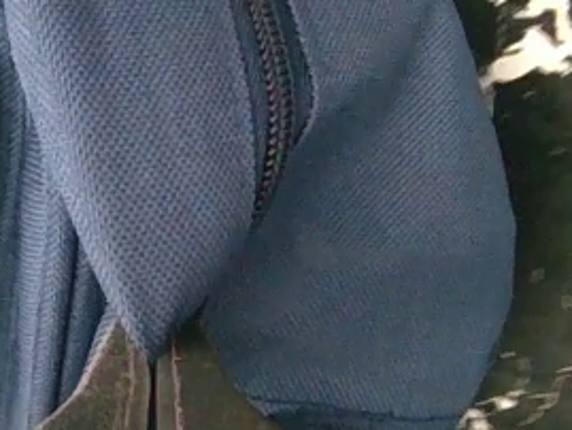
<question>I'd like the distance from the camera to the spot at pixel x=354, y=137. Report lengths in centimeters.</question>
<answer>15.5 cm</answer>
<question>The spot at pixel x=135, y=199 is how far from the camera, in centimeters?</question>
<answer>12.3 cm</answer>
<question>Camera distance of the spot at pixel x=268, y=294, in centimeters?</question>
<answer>15.5 cm</answer>
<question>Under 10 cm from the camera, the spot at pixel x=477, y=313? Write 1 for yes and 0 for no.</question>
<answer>0</answer>
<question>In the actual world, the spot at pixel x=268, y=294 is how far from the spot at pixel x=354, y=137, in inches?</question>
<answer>1.2 in</answer>
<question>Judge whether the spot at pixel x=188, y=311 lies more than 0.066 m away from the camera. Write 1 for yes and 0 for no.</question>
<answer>1</answer>
